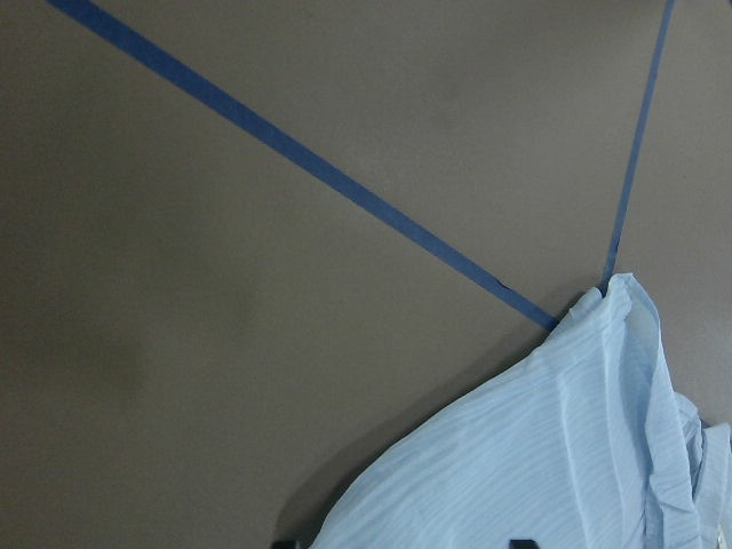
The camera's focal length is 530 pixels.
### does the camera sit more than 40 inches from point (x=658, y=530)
no

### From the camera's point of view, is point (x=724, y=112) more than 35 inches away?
no

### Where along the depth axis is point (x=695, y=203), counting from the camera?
About 17.9 inches.

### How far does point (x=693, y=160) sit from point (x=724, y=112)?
roughly 3.4 inches

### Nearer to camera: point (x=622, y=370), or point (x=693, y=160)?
Looks like point (x=622, y=370).

